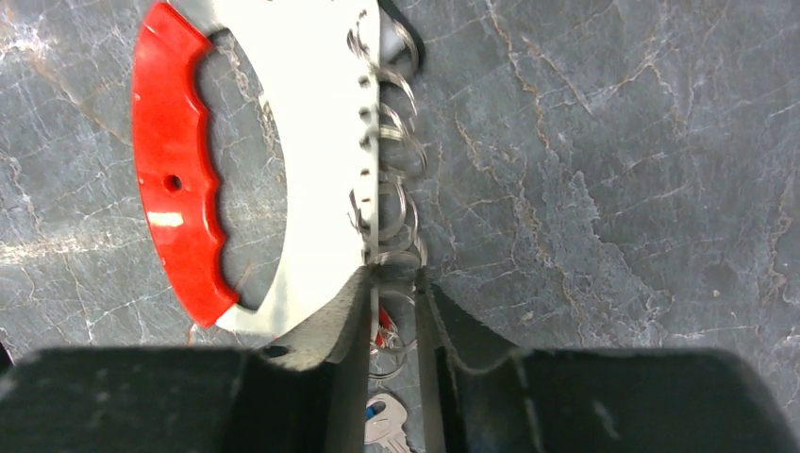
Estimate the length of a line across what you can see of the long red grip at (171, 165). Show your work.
Physical size ~ 2.8 cm
Endpoints: (136, 169), (210, 162)
Apparent size = sqrt((210 - 136)**2 + (169 - 162)**2) = 74 px
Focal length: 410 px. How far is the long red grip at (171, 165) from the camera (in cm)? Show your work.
Depth = focal length * physical size / apparent size = 410 * 2.8 / 74 = 15.5 cm
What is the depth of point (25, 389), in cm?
3.2
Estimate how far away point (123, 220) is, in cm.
15.7
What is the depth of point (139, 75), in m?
0.14
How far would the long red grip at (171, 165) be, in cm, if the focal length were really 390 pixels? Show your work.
Depth = focal length * physical size / apparent size = 390 * 2.8 / 74 = 14.8 cm
